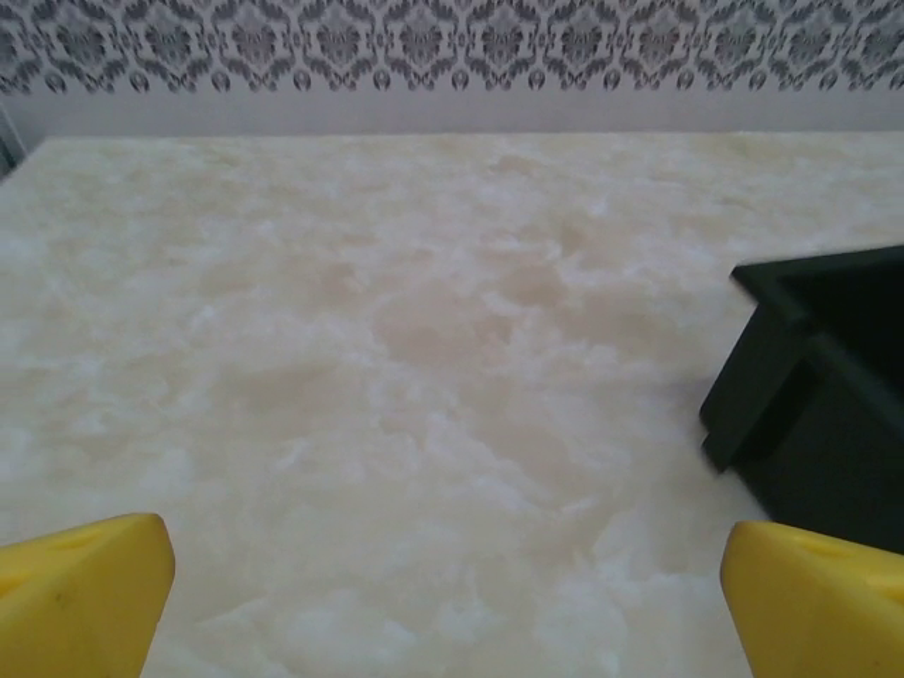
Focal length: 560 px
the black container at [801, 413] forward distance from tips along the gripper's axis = 8.8 centimetres
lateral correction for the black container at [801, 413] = right
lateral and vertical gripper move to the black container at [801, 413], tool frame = right: 12.0 centimetres, then down: 3.1 centimetres
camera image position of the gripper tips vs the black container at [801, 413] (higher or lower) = lower
